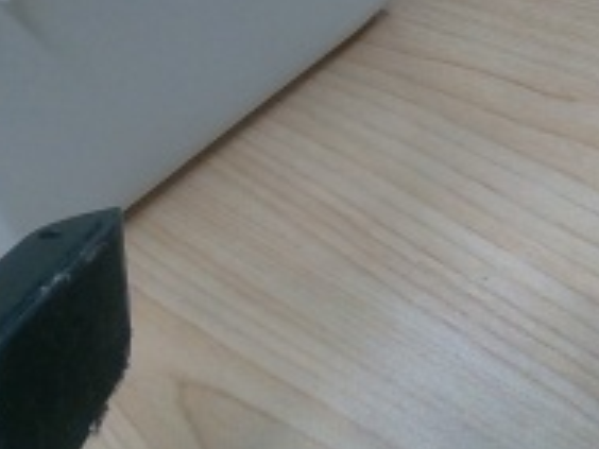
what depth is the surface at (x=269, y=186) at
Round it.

18 cm

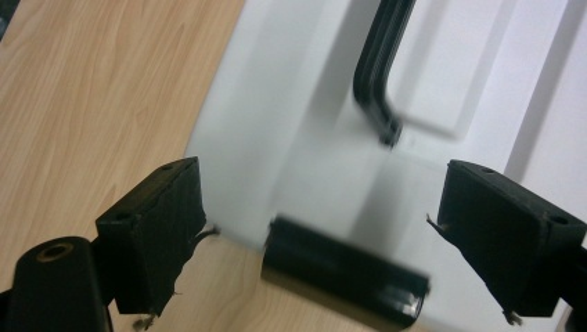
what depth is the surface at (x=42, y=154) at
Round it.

31 cm

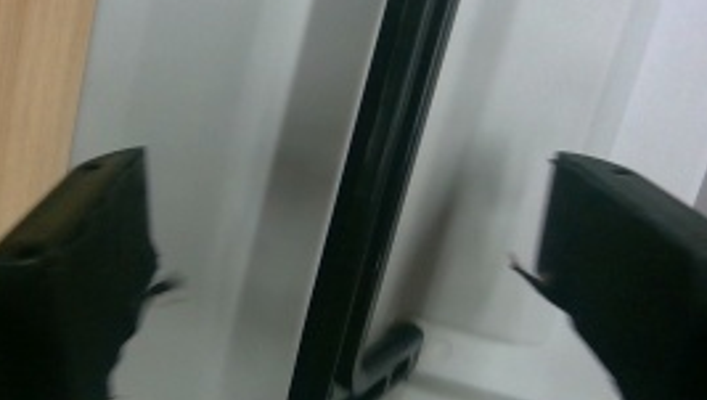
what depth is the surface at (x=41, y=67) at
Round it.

27 cm

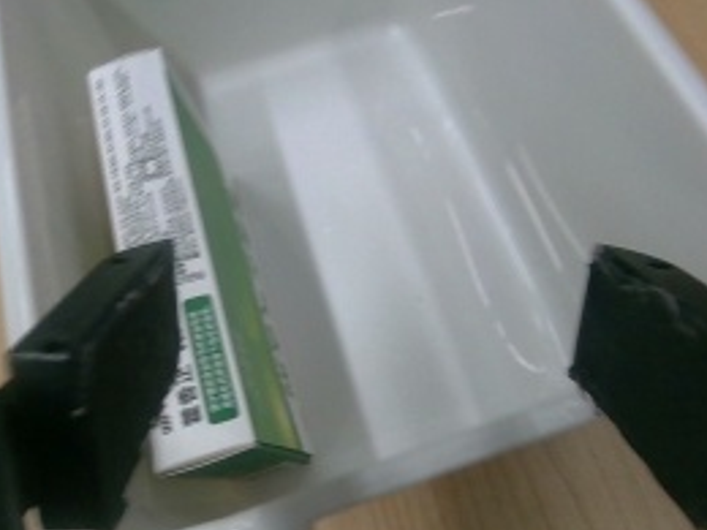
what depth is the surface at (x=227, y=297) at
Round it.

18 cm

